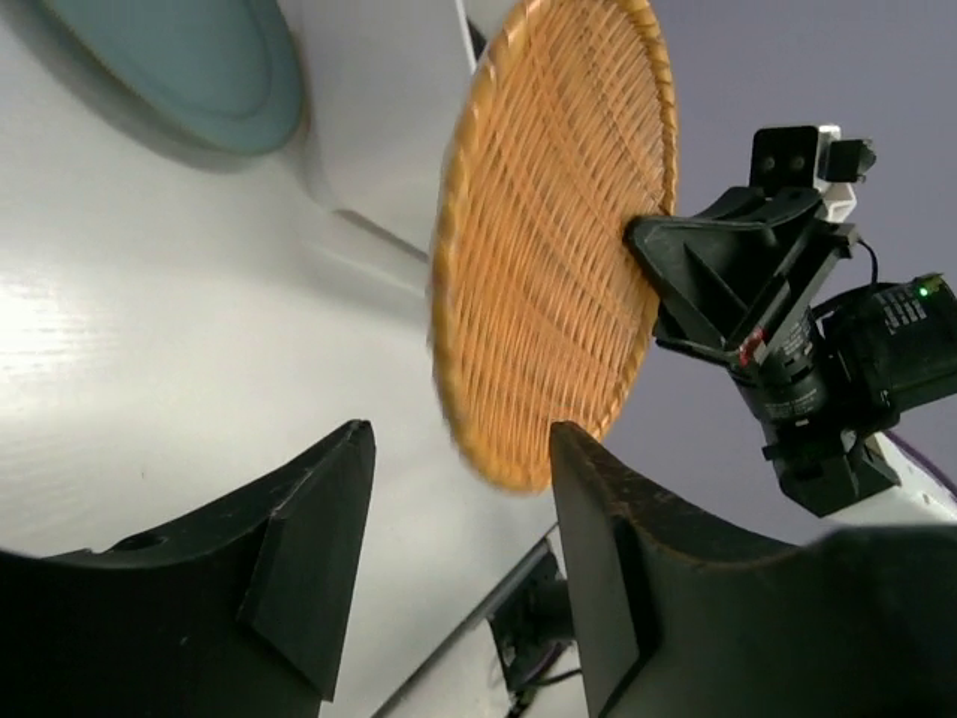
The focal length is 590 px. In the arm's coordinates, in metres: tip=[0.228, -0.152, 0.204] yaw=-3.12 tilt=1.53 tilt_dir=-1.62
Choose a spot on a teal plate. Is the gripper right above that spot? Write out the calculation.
Teal plate: pixel (214, 63)
Where the gripper would land: (23, 548)
Error right in the image ≈ -0.017 m, after correcting for the viewing angle (in raw pixels, the point is right of the landing spot)
Error up in the image ≈ 0.323 m
Image right, in the arm's axes = (cos(yaw), sin(yaw)) = (cos(-3.12), sin(-3.12)) = (-1.000, -0.022)
Image up, in the arm's axes = (-sin(yaw), cos(yaw)) = (0.022, -1.000)
Move = error right × image right + error up × image up = -0.017 × (-1.000, -0.022) + 0.323 × (0.022, -1.000) = (0.024, -0.323) m
New position = tip + move = (0.228, -0.152) + (0.024, -0.323) = (0.252, -0.475) m
Length of the move = √(0.024² + (-0.323)²) = 0.324 m
Lined up (within 0.02 m)? 0.324 ≥ 0.02, so no
